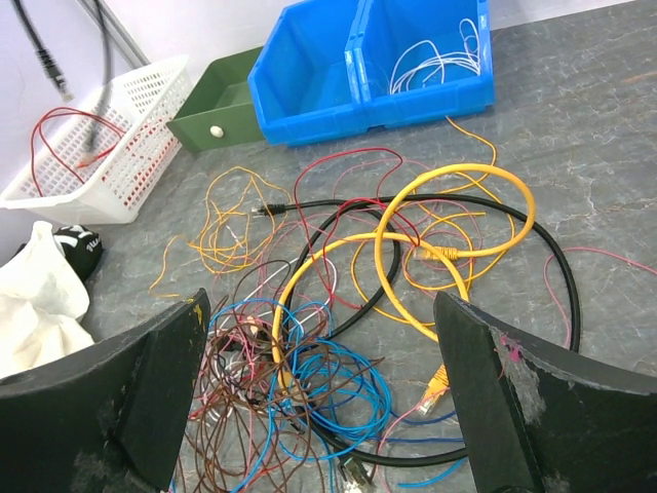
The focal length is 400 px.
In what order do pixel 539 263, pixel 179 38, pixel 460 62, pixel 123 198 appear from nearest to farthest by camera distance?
1. pixel 539 263
2. pixel 460 62
3. pixel 123 198
4. pixel 179 38

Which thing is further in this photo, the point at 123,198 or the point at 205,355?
the point at 123,198

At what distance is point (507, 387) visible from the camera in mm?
91

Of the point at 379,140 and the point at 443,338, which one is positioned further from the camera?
the point at 379,140

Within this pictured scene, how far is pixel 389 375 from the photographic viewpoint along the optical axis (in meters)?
0.344

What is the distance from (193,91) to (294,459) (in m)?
0.638

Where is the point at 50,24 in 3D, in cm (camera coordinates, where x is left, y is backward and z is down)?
(51.0, -73.5, -41.3)

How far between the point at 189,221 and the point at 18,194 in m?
0.344

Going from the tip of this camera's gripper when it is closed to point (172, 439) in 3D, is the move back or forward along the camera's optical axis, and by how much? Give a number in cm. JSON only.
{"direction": "back", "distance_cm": 3.5}

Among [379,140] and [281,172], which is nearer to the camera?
[379,140]

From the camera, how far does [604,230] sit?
348mm

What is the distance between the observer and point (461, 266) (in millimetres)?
376

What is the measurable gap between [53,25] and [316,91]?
1.706ft

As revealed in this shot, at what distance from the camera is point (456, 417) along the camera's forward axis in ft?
1.001

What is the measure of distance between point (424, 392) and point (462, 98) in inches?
13.07

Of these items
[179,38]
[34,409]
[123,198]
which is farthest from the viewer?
[179,38]

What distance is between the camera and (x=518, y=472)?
8.7cm

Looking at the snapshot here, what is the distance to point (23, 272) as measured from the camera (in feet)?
1.875

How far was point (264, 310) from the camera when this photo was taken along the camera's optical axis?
43.5 cm

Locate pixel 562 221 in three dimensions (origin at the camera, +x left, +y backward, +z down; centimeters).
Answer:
(-21.8, -36.8, -2.4)

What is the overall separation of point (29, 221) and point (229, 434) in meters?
0.599

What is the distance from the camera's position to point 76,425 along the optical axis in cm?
7.1

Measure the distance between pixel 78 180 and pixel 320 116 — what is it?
1.721 feet

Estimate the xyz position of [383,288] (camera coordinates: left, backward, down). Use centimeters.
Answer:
(-5.5, -38.9, 3.9)

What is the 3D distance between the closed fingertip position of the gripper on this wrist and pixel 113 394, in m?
0.079

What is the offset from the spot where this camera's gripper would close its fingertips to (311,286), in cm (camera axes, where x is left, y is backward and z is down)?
(1.4, -28.3, 2.1)

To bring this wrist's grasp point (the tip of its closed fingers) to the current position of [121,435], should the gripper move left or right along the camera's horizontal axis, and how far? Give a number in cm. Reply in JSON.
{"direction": "left", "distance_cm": 4.3}
